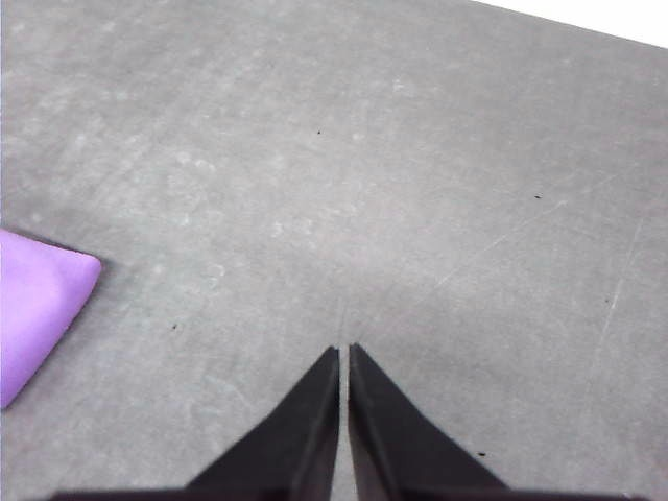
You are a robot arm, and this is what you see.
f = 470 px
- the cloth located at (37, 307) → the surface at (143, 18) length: 38.4 centimetres
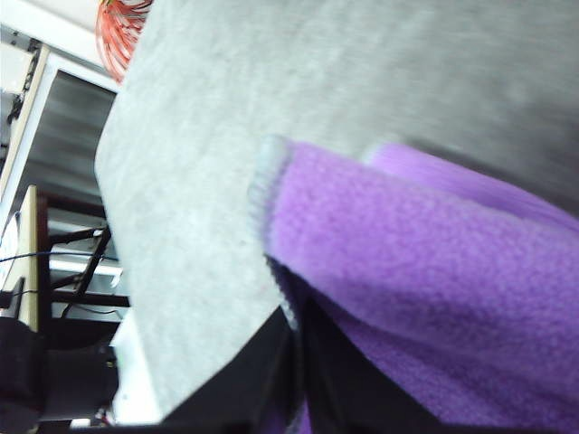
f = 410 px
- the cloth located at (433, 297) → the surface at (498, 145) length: 8.4 centimetres
